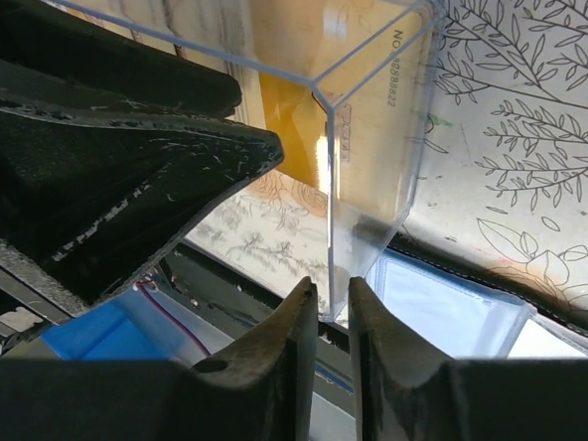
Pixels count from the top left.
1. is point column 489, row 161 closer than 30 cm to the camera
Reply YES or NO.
YES
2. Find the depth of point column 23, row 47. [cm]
Roughly 13.5 cm
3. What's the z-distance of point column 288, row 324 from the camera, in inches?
Roughly 3.8 in
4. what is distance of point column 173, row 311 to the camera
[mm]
Roughly 551 mm
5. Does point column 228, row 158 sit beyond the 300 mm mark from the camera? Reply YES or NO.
NO
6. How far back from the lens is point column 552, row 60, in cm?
Roughly 11.0 cm
